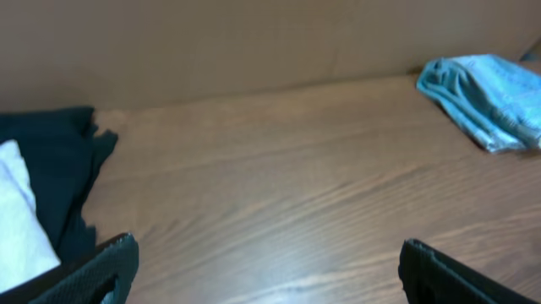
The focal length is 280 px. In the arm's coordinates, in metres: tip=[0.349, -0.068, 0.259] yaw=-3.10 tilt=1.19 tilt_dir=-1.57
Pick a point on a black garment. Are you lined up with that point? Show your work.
Black garment: pixel (64, 154)
Going straight down, the gripper lands: below the image
Error right in the image ≈ -0.280 m
Error up in the image ≈ 0.224 m
Image right, in the arm's axes = (cos(yaw), sin(yaw)) = (cos(-3.10), sin(-3.10)) = (-0.999, -0.042)
Image up, in the arm's axes = (-sin(yaw), cos(yaw)) = (0.042, -0.999)
Move = error right · image right + error up · image up = -0.280 · (-0.999, -0.042) + 0.224 · (0.042, -0.999) = (0.289, -0.212) m
Target = tip + move = (0.349, -0.068) + (0.289, -0.212) = (0.638, -0.280) m
Distance to move = √(0.289² + (-0.212)²) = 0.358 m
Lined up (within 0.02 m)? 0.358 ≥ 0.02, so no
